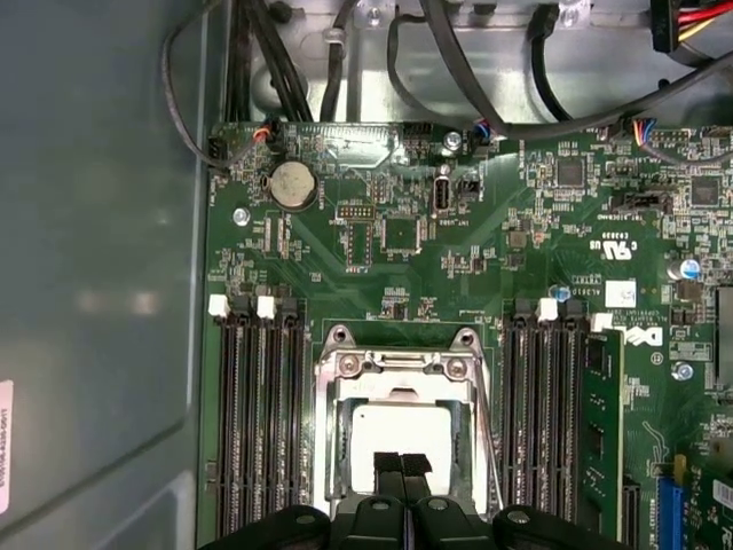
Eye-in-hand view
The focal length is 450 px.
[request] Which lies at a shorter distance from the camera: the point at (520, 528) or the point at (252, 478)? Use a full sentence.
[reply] Between the point at (520, 528) and the point at (252, 478), the one closer to the camera is the point at (520, 528).
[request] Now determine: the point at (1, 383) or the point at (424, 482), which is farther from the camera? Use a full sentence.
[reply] Of the point at (1, 383) and the point at (424, 482), the one farther from the camera is the point at (424, 482).
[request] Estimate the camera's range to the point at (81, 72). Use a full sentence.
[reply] The camera's distance to the point at (81, 72) comes out to 127mm.
